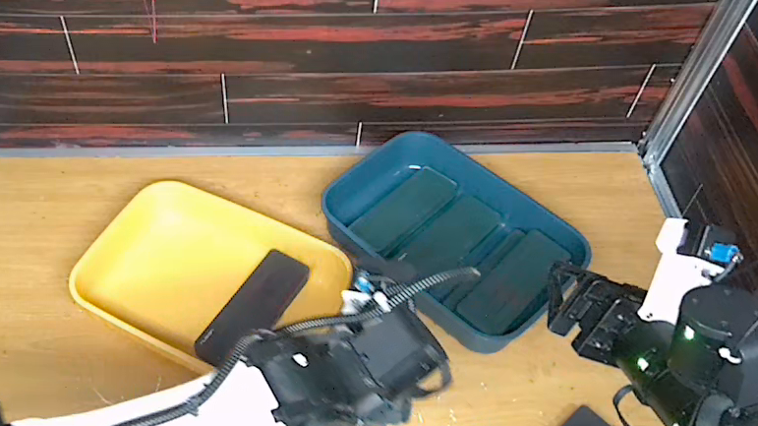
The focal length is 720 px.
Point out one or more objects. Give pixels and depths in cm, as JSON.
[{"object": "green pencil case", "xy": [530, 256], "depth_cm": 102.1}]
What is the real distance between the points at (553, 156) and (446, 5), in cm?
35.7
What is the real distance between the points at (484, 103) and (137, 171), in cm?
58.2
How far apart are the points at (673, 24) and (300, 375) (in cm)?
88.1
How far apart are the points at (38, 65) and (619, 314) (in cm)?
86.8
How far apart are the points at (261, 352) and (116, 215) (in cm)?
56.1
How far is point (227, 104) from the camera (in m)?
1.182
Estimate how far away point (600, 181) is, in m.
1.190
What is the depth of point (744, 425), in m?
0.504
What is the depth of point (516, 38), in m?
1.079
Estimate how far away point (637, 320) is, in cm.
61.0
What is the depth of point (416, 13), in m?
1.032
